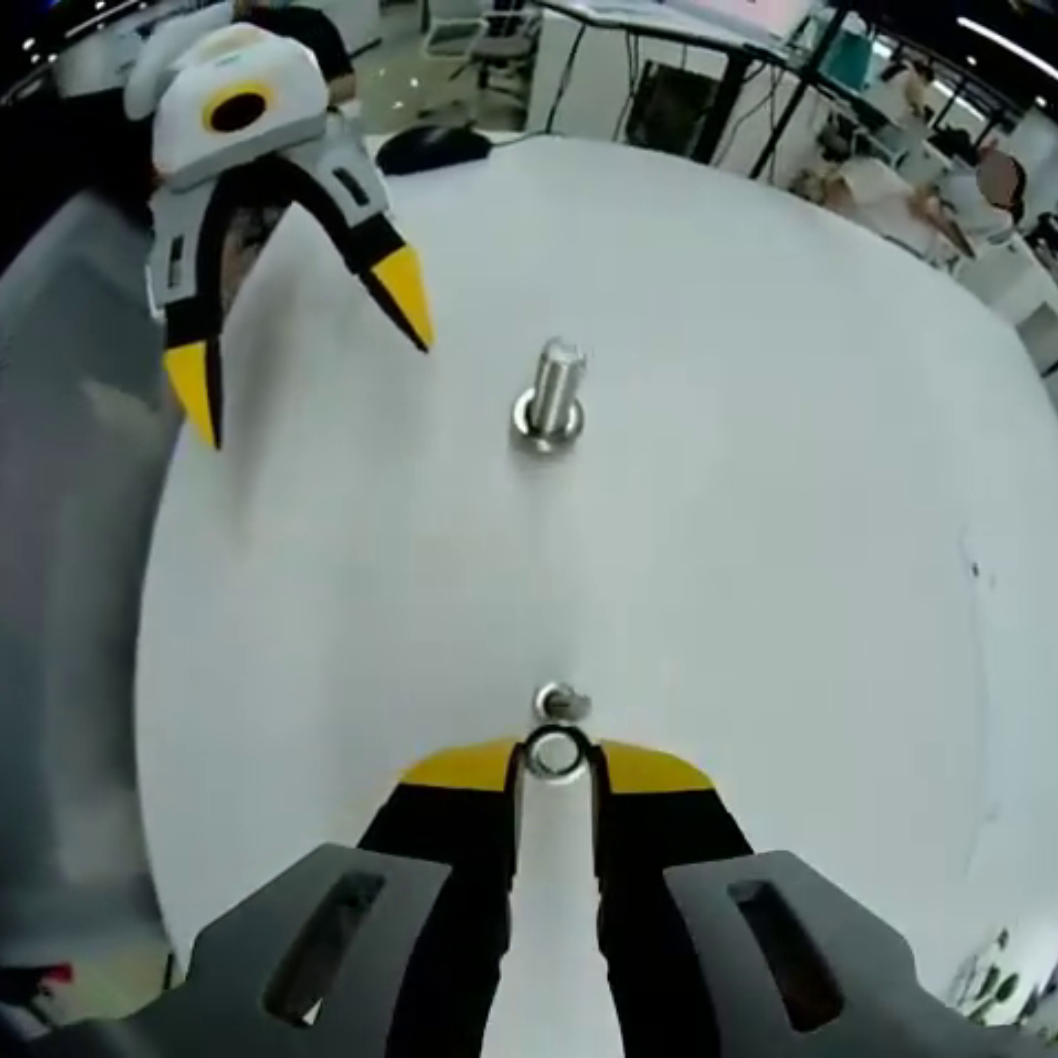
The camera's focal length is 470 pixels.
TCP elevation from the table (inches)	3.0
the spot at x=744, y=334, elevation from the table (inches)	0.0
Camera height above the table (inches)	8.4
